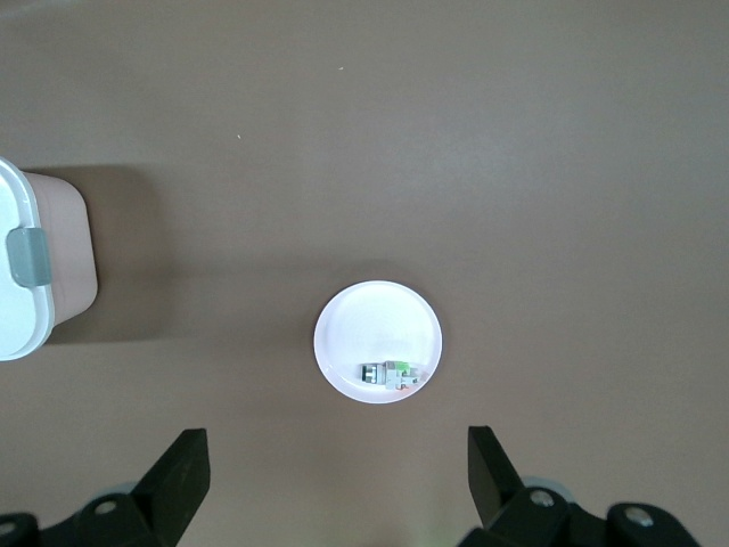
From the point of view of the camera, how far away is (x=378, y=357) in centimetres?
65.2

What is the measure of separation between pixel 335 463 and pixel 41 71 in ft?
2.306

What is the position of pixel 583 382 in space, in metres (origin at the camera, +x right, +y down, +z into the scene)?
(0.325, 0.160, 0.656)

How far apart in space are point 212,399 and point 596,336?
583 mm

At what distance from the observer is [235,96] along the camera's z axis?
0.600 m

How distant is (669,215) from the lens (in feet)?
2.015

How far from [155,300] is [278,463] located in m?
0.313

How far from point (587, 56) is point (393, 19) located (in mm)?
263

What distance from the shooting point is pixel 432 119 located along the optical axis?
0.600m

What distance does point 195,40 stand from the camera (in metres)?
0.589

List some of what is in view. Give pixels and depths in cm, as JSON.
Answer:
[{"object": "pink plate", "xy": [376, 324], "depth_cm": 64.4}, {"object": "box", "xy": [29, 285], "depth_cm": 48.5}]

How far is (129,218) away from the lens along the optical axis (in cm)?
63.0

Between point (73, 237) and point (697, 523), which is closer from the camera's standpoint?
point (73, 237)

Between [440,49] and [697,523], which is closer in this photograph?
[440,49]

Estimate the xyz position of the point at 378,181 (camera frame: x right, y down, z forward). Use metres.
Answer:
(0.016, -0.130, 0.615)

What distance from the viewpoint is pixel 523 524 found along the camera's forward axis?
0.311ft

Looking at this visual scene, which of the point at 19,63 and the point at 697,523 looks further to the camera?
the point at 697,523

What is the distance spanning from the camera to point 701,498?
0.683 m
